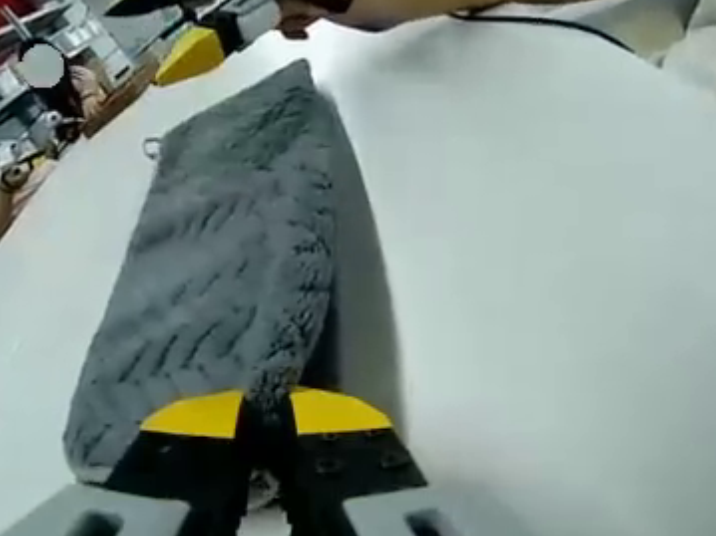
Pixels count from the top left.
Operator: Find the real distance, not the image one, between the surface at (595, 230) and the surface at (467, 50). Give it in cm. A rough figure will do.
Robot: 20 centimetres
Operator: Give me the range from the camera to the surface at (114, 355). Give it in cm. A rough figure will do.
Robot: 19 centimetres
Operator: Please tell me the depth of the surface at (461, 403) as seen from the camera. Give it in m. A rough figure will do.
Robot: 0.14 metres
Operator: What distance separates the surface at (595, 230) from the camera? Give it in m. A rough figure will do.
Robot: 0.15 metres
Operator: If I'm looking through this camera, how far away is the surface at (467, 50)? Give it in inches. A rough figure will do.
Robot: 11 inches
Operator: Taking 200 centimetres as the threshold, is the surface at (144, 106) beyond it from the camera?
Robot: no
